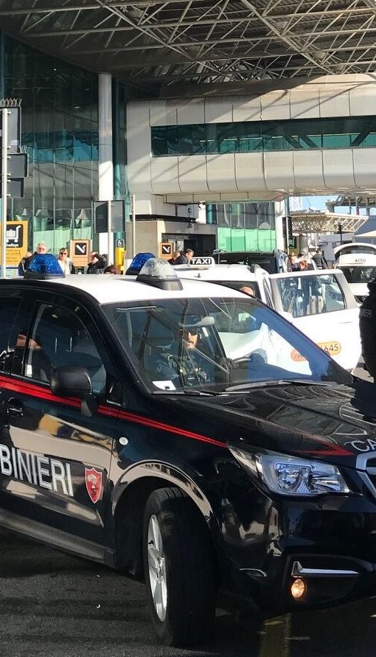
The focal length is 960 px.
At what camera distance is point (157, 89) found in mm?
49866

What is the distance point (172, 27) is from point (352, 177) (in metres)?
12.7

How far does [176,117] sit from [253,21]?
9447 millimetres

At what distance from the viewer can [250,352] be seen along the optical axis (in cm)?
547

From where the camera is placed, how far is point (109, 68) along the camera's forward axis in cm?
4349

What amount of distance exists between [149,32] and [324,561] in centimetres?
3625

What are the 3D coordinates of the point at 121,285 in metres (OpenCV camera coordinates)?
(-0.38, -0.25, 5.56)

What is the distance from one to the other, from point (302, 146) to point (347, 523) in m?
43.7

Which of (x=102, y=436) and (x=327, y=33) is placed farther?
(x=327, y=33)

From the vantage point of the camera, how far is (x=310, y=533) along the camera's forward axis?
155 inches

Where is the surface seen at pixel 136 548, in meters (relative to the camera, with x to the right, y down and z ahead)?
(-0.25, 1.05, 4.59)

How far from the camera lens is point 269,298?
1058cm

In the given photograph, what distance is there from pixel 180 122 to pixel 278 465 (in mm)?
44503

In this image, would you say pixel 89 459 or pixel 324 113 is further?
pixel 324 113

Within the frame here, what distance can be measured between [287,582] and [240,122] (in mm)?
44475

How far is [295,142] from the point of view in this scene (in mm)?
46460

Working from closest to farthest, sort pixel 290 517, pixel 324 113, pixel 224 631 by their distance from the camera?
pixel 290 517, pixel 224 631, pixel 324 113

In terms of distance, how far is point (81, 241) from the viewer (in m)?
27.9

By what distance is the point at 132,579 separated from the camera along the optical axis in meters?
5.20

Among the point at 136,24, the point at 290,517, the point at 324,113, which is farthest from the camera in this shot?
the point at 324,113

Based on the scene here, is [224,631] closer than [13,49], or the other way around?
[224,631]

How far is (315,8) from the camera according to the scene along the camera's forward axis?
124 ft

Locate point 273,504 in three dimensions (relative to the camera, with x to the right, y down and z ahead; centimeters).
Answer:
(35, 72, 393)
